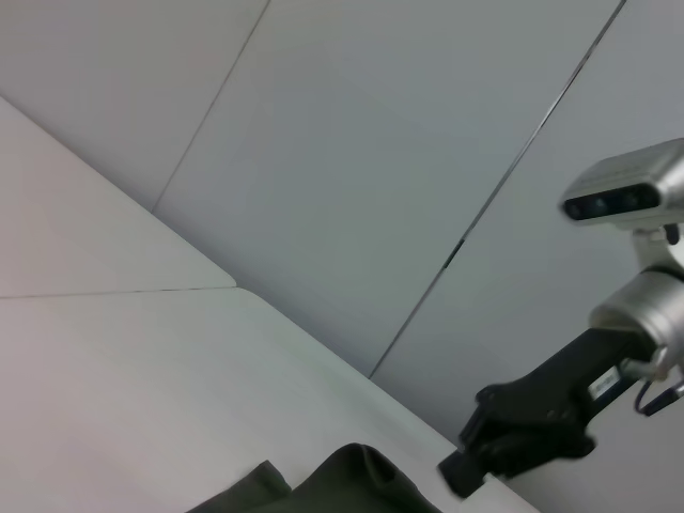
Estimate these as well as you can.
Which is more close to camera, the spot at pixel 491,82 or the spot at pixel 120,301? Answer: the spot at pixel 120,301
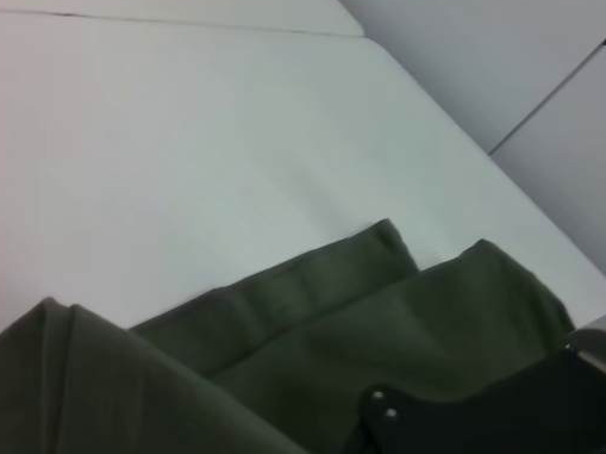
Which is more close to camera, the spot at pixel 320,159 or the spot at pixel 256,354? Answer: the spot at pixel 256,354
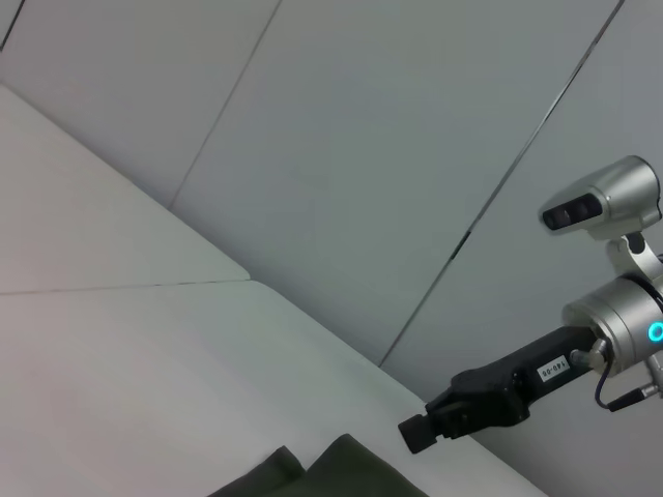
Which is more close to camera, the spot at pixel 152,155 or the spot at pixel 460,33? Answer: the spot at pixel 460,33
